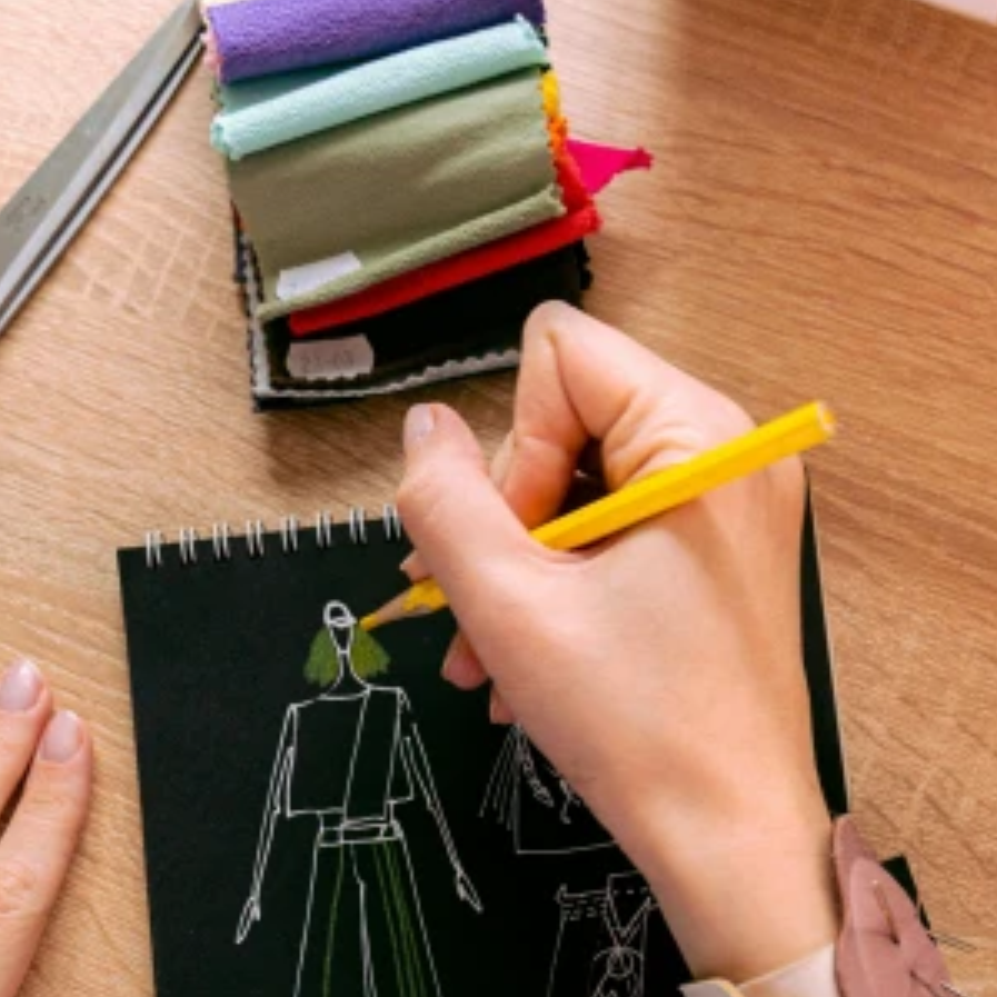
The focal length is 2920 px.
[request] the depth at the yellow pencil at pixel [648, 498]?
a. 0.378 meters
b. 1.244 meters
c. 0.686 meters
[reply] c. 0.686 meters
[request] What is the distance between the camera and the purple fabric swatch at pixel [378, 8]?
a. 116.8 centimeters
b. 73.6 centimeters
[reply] b. 73.6 centimeters
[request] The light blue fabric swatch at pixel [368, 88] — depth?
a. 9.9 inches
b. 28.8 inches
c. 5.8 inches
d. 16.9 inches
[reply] b. 28.8 inches
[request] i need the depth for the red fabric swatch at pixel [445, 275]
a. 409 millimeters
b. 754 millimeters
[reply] b. 754 millimeters
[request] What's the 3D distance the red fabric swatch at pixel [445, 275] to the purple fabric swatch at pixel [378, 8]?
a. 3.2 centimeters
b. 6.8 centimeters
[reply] b. 6.8 centimeters
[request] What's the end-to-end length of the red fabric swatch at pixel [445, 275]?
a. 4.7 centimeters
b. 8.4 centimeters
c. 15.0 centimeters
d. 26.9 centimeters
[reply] b. 8.4 centimeters
